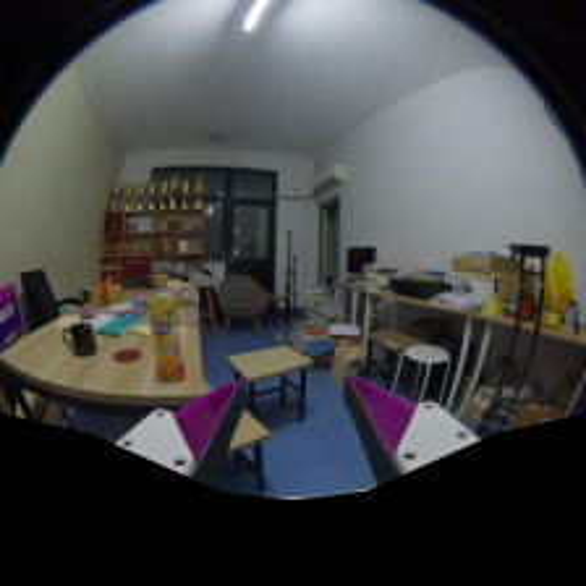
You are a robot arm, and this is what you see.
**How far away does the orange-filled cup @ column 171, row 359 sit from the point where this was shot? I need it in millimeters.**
406 millimeters

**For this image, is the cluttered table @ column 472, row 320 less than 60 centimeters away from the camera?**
no

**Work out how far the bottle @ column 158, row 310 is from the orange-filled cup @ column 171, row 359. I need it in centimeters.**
10.7 centimeters

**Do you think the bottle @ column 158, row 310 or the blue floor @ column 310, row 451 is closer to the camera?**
the bottle

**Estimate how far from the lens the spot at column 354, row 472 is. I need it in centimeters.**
85.7 centimeters

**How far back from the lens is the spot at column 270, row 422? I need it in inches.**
52.0 inches

